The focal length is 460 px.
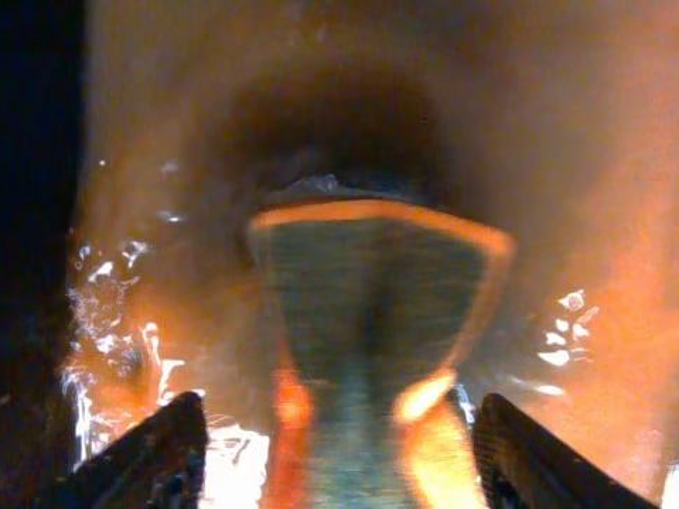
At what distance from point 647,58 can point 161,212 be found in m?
0.129

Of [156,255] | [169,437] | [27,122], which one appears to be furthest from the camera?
[156,255]

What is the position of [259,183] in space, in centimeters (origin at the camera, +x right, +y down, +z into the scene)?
(-2.0, -1.8, 11.8)

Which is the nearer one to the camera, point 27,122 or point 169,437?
point 169,437

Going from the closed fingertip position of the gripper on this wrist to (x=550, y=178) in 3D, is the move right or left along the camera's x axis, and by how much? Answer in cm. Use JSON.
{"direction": "right", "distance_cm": 5.5}

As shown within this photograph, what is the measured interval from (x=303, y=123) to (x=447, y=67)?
0.038m

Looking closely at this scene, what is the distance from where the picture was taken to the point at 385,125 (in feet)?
0.379

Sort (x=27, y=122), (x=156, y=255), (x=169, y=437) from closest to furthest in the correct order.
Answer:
(x=169, y=437), (x=27, y=122), (x=156, y=255)

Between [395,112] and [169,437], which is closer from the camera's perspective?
[169,437]

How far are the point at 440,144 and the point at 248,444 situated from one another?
0.097 m

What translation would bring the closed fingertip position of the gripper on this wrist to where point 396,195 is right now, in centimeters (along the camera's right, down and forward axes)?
(1.6, -4.9, 2.3)

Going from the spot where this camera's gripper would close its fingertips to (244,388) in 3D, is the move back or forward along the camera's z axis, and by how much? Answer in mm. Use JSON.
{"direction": "forward", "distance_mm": 32}

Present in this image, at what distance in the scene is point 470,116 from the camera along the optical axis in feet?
0.379

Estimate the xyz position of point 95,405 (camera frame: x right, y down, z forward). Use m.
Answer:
(-0.068, 0.042, 0.126)

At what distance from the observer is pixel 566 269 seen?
122 millimetres

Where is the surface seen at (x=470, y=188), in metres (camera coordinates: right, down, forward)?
(0.034, -0.017, 0.119)

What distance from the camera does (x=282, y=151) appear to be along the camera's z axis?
116mm

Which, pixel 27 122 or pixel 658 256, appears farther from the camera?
pixel 658 256

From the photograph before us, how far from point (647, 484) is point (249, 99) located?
6.13 inches

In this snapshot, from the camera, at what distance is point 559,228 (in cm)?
12.0

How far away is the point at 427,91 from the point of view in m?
0.114

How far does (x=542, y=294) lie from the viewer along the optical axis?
0.123 meters

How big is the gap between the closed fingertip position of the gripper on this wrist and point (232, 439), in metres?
0.048

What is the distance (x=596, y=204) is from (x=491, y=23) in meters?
0.053

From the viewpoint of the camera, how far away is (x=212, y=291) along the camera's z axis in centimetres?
12.2

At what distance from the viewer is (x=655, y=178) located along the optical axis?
0.389 ft

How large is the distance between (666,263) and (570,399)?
0.045 metres
